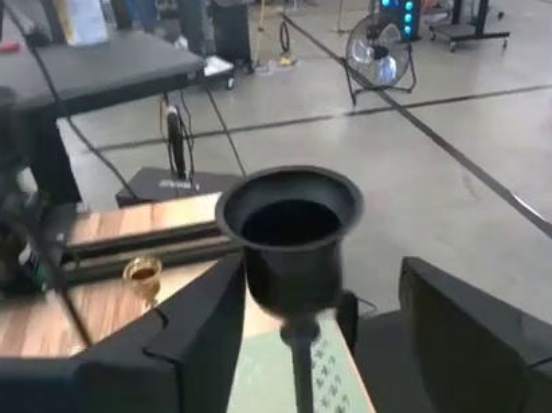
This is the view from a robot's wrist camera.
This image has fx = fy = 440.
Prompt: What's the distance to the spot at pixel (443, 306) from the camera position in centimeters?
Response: 7.9 centimeters, roughly.

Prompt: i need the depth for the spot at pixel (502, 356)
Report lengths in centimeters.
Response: 6.3 centimeters or so.

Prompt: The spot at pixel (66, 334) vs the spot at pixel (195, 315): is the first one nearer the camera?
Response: No.

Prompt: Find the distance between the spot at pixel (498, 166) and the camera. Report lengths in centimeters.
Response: Looks like 234.5 centimeters.

